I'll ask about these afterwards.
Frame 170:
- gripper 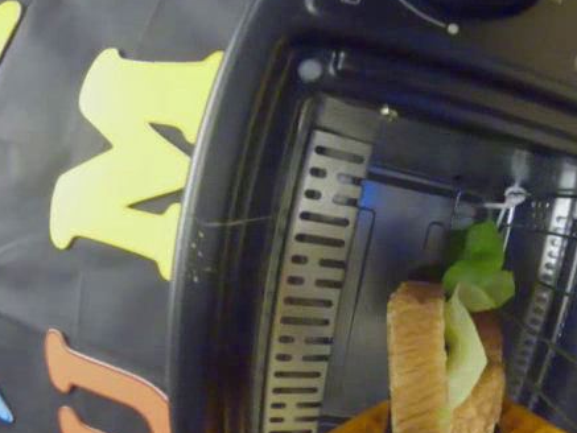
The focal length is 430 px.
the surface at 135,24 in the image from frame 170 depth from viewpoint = 0.660 m
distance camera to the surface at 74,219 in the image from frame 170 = 0.677 m
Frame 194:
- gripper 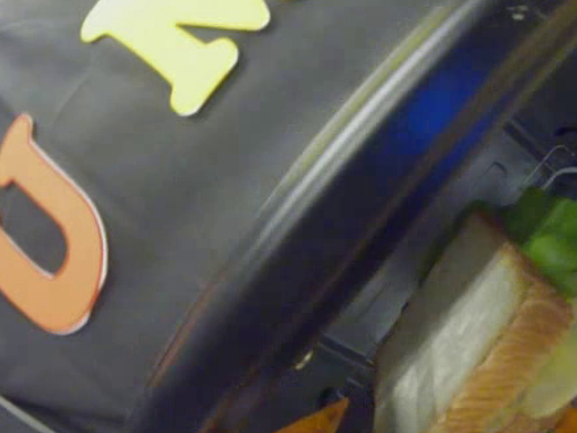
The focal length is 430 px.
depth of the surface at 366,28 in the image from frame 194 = 0.503 m
